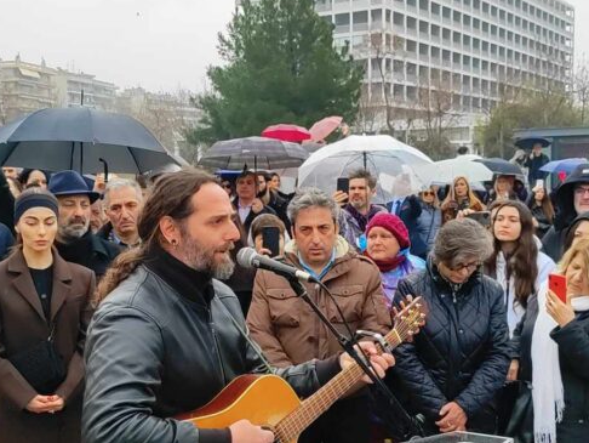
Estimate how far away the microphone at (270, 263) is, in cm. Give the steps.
Opposite edges: (235, 259), (314, 277)
Actual size across the line of sight ≈ 27.5 cm
Apparent size = √((314 − 235)² + (277 − 259)²) = 81 px
Focal length ≈ 740 px
Depth = focal length × actual size ÷ apparent size = 740 × 27.5 ÷ 81 = 251.2 cm
